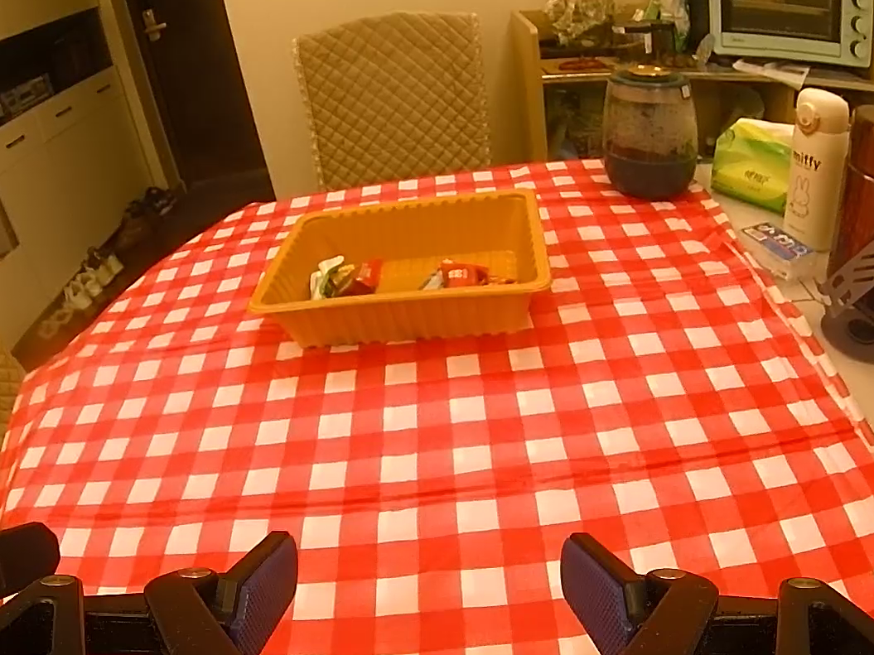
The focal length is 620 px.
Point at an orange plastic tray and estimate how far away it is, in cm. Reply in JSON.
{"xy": [397, 320], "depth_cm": 55.7}
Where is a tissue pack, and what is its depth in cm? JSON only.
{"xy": [752, 163], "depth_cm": 69.3}
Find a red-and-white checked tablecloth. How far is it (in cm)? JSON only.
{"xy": [431, 436], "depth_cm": 48.5}
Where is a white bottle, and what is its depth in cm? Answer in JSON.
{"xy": [817, 167], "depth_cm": 55.2}
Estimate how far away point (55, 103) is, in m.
2.23
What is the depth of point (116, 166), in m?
2.78
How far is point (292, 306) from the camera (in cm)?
54.0
